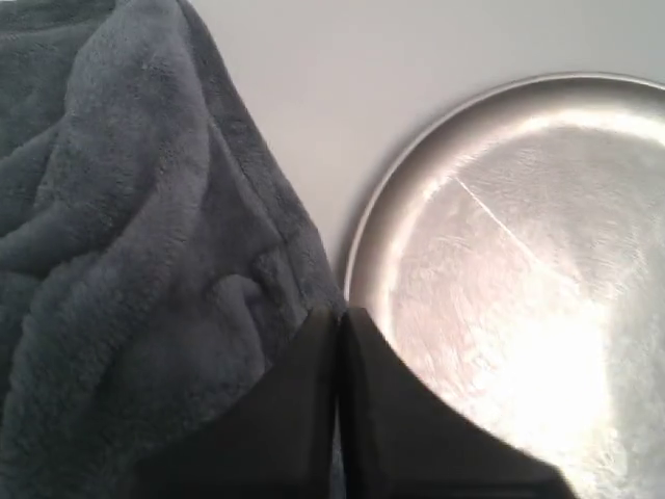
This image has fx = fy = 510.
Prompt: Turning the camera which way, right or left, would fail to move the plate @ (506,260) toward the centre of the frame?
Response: Left

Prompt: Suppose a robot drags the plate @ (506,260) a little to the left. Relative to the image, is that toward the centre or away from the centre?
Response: Toward the centre

